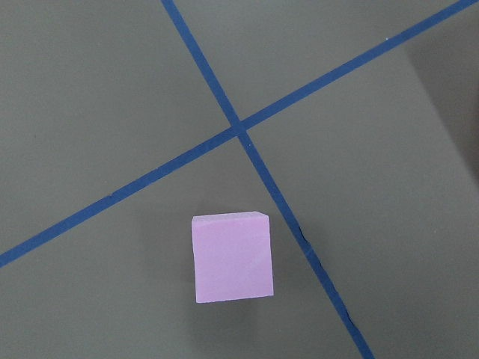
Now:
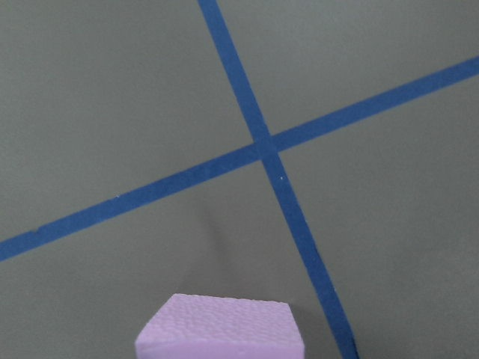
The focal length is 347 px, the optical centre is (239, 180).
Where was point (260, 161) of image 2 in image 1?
[236, 136]
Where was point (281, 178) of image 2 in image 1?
[250, 145]
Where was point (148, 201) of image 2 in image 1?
[175, 168]
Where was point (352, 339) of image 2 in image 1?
[299, 226]
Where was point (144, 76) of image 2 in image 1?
[160, 94]
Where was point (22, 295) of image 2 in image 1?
[109, 233]
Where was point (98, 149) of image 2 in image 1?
[140, 141]
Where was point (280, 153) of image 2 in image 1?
[247, 131]
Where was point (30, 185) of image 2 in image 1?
[102, 168]
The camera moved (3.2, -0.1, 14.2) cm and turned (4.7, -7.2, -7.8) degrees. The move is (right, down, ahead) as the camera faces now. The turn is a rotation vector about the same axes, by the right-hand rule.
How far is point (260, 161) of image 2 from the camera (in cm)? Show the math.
Same point in image 1: (236, 136)
Lens distortion: small
Without the rotation = (236, 136) rotated by (-4.7, 7.2, 7.8) degrees = (284, 167)
Disparity in x = 284 - 260 = 24 px
Pixels from centre = 284 - 239 = 45 px
Depth = (focal length * move right - pixels from centre * move ahead) / disparity = (347 * 3.2 - 45 * 14.2) / 24 = (1110.4 - 639) / 24 = 471.4 / 24 = 19.6 cm
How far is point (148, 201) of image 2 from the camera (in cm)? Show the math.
Same point in image 1: (175, 168)
Lens distortion: small
Without the rotation = (175, 168) rotated by (-4.7, 7.2, 7.8) degrees = (219, 191)
Disparity in x = 219 - 148 = 71 px
Pixels from centre = 219 - 239 = -20 px
Depth = (focal length * move right - pixels from centre * move ahead) / disparity = (347 * 3.2 - (-20) * 14.2) / 71 = (1110.4 - (-284)) / 71 = 1394.4 / 71 = 19.6 cm
